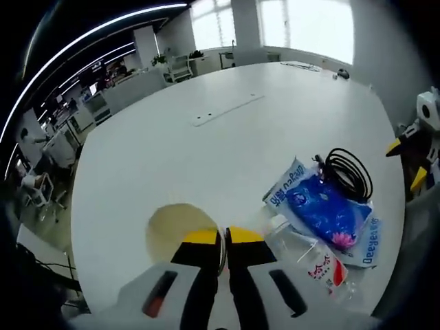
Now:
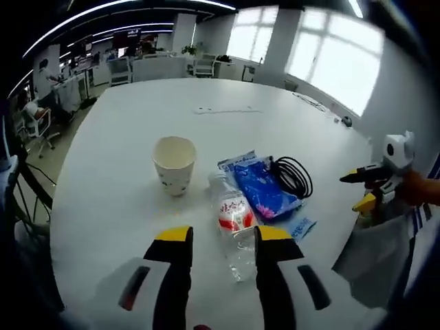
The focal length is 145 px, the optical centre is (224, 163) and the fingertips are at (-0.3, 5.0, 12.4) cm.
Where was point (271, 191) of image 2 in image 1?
[337, 207]
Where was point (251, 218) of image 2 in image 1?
[340, 267]
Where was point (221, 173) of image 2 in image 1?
[282, 218]
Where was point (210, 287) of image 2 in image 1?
out of view
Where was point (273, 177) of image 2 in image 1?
[331, 185]
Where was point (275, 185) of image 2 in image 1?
[337, 195]
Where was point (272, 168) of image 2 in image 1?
[326, 173]
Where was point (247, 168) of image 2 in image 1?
[301, 188]
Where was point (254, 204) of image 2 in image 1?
[328, 238]
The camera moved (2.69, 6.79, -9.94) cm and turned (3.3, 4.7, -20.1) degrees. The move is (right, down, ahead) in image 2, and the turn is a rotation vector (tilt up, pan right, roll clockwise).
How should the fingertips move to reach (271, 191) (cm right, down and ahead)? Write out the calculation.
Same point in image 1: (337, 207)
Lens distortion: too large to triangulate
Depth by eye ≈ 25.5 cm
Right of the camera ≈ 8.6 cm
Down from the camera ≈ 5.1 cm
Offset = (right, down, depth) - fingertips = (8.6, 5.1, 25.5) - (-0.3, 5.0, 12.4) = (8.9, 0.1, 13.1) cm
Between the fingers? no
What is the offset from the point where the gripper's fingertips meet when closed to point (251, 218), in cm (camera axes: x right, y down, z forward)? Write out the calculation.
Same point in image 1: (340, 267)
Lens distortion: too large to triangulate
Depth by eye ≈ 17.4 cm
Right of the camera ≈ 3.5 cm
Down from the camera ≈ 6.9 cm
Offset = (right, down, depth) - fingertips = (3.5, 6.9, 17.4) - (-0.3, 5.0, 12.4) = (3.8, 1.9, 5.0) cm
Between the fingers? no
